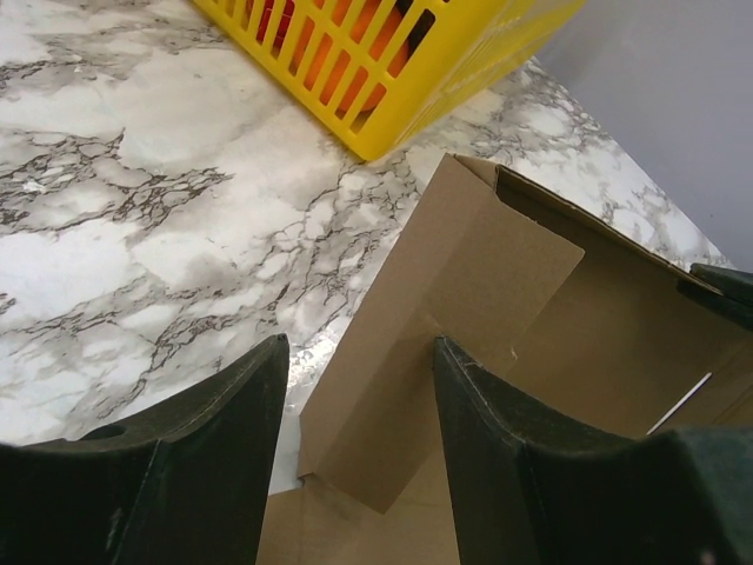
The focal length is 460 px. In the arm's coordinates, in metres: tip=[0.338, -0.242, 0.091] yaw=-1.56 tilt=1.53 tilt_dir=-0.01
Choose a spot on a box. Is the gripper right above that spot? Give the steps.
Box: pixel (568, 311)
Going straight down, the gripper lands at: (317, 390)
Offset right in the picture: about 0.094 m
Offset up in the picture: about 0.037 m
Picture right, in the arm's axes = (cos(yaw), sin(yaw)) = (cos(-1.56), sin(-1.56)) = (0.011, -1.000)
Picture up, in the arm's axes = (-sin(yaw), cos(yaw)) = (1.000, 0.011)
Move = offset right * picture right + offset up * picture up = 0.094 * (0.011, -1.000) + 0.037 * (1.000, 0.011) = (0.038, -0.094) m
New position = tip + move = (0.338, -0.242) + (0.038, -0.094) = (0.376, -0.336) m
Length of the move = sqrt(0.038^2 + (-0.094)^2) = 0.101 m
Lined up (within 0.02 m)? 0.101 >= 0.02, so no
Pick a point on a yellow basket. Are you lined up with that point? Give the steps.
Yellow basket: pixel (466, 44)
Going straight down, the gripper lands at: (317, 390)
Offset right in the picture: about 0.037 m
Offset up in the picture: about 0.165 m
Picture right, in the arm's axes = (cos(yaw), sin(yaw)) = (cos(-1.56), sin(-1.56)) = (0.011, -1.000)
Picture up, in the arm's axes = (-sin(yaw), cos(yaw)) = (1.000, 0.011)
Move = offset right * picture right + offset up * picture up = 0.037 * (0.011, -1.000) + 0.165 * (1.000, 0.011) = (0.165, -0.035) m
New position = tip + move = (0.338, -0.242) + (0.165, -0.035) = (0.503, -0.277) m
Length of the move = sqrt(0.165^2 + (-0.035)^2) = 0.169 m
Lined up (within 0.02 m)? 0.169 >= 0.02, so no
